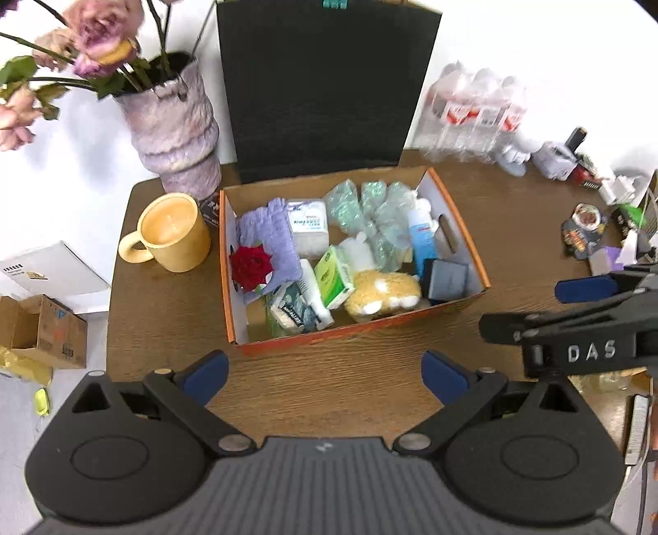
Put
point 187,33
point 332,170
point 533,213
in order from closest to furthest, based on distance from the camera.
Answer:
point 187,33 → point 332,170 → point 533,213

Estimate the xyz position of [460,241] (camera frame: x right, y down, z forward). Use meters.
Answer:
(0.192, -0.053, 0.408)

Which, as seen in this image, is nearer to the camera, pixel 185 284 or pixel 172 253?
pixel 172 253

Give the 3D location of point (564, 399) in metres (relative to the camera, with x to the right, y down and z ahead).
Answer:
(0.071, 0.036, 0.066)

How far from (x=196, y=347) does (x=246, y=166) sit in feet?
0.887

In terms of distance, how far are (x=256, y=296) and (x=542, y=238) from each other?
1.780 ft

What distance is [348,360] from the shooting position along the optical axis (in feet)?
1.265

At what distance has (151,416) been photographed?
0.082 m

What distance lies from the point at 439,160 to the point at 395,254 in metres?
0.293

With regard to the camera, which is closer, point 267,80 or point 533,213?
point 267,80

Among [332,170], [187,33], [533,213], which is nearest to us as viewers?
[187,33]

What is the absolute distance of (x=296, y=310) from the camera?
35.1 centimetres

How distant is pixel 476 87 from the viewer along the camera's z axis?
423mm

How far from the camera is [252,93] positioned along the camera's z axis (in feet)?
1.053

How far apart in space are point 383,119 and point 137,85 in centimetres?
32.7

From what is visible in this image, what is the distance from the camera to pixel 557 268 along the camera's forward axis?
47.1 cm

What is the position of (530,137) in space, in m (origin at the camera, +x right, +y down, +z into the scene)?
(0.422, -0.291, 0.483)

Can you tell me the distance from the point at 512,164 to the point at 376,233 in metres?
0.430

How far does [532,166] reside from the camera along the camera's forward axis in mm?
598

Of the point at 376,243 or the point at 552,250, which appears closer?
the point at 376,243

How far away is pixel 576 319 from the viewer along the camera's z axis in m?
0.095

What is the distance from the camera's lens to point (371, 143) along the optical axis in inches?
16.65

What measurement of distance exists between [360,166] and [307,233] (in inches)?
5.78
